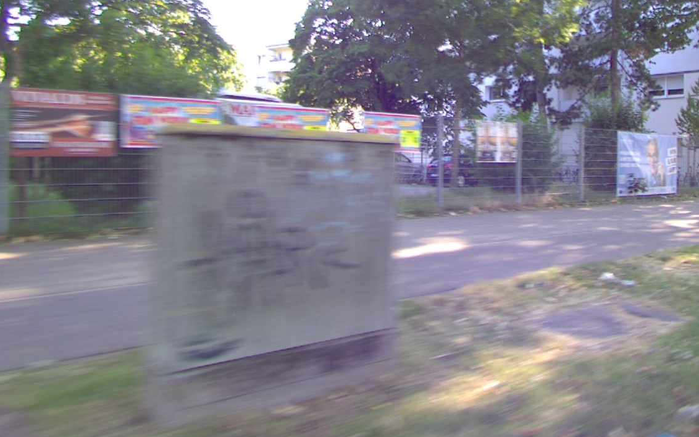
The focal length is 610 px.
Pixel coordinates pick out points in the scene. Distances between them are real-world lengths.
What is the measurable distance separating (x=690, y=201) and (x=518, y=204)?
5.88m

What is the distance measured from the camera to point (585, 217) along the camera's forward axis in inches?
457

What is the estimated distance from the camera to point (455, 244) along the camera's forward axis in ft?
27.2

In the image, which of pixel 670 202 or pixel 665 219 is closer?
pixel 665 219

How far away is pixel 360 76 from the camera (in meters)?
32.8

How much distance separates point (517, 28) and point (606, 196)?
202 inches

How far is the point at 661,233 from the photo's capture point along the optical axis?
9.58 metres

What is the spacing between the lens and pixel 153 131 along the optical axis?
9106 mm

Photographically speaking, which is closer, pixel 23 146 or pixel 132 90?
pixel 23 146

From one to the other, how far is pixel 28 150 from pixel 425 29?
991cm

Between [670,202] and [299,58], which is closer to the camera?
[670,202]

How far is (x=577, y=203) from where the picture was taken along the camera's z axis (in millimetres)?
14455

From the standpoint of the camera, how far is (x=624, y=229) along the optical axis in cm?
997

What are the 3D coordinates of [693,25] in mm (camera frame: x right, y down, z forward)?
(15728, -8432, 25918)

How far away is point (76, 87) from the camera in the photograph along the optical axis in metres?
9.67

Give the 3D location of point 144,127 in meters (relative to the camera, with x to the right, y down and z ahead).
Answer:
(-2.88, -1.26, 9.03)

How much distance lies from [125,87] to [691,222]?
10.2 metres

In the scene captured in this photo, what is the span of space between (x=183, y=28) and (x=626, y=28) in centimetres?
2179

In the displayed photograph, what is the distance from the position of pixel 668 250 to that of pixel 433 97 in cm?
2892

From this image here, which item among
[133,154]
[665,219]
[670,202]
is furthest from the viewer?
[670,202]

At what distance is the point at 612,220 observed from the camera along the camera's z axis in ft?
36.9

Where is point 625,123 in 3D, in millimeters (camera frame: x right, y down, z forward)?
(8804, -2862, 18544)

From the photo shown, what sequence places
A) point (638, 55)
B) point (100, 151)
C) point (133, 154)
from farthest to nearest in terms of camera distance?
1. point (638, 55)
2. point (133, 154)
3. point (100, 151)
